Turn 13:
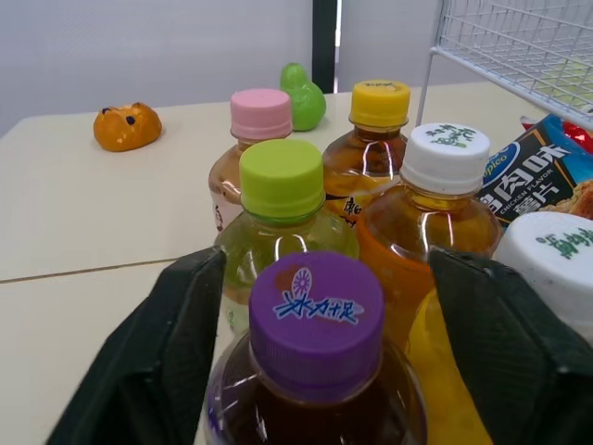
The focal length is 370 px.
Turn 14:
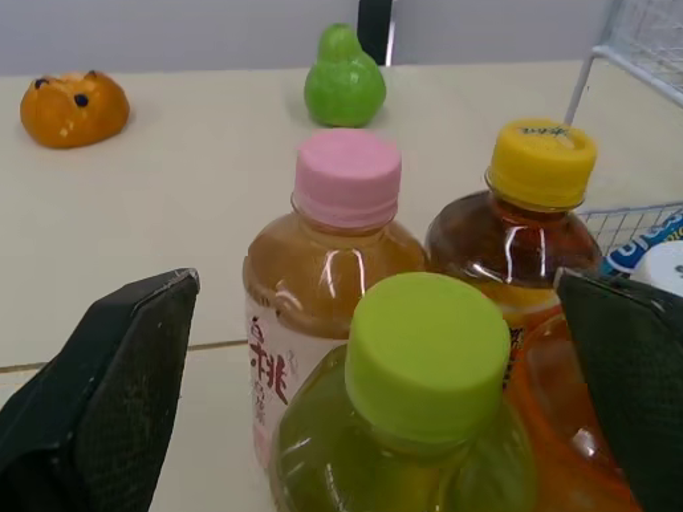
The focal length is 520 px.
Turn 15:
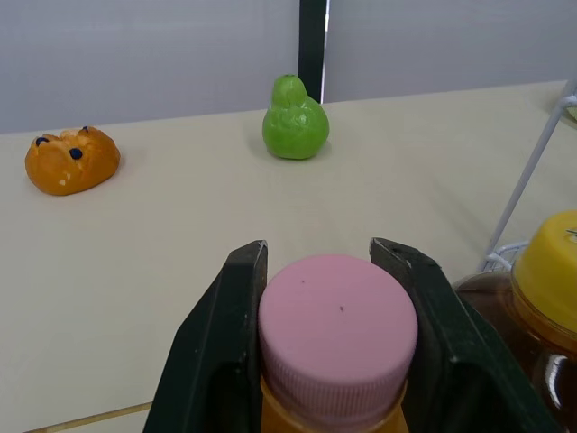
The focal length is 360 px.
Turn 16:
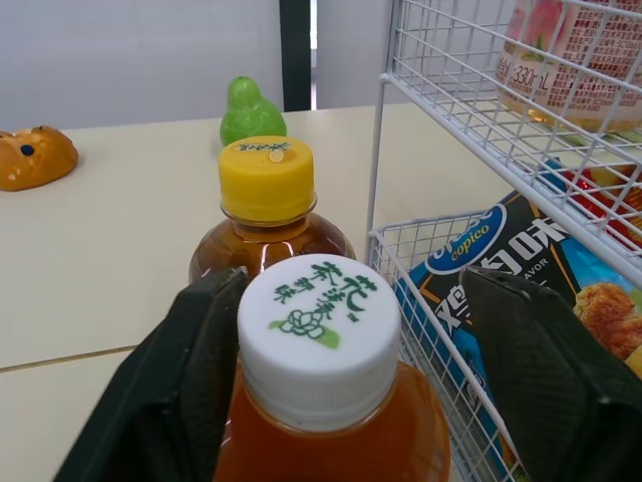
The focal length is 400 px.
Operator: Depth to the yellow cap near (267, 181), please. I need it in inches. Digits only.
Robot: 4.4
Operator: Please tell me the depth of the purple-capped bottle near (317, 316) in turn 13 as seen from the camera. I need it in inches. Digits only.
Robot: 2.9
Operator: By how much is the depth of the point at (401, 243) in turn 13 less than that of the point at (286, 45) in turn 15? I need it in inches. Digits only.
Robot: 18.5
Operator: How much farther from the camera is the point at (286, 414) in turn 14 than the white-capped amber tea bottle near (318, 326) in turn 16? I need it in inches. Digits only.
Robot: 2.2
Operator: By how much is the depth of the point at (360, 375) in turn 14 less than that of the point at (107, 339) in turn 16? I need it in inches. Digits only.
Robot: 6.2
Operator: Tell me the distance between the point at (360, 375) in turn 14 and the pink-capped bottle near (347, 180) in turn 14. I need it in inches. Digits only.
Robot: 2.3
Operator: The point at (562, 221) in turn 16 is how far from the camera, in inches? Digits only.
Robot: 3.9
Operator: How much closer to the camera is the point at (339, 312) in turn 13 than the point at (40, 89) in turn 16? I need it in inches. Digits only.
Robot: 20.8
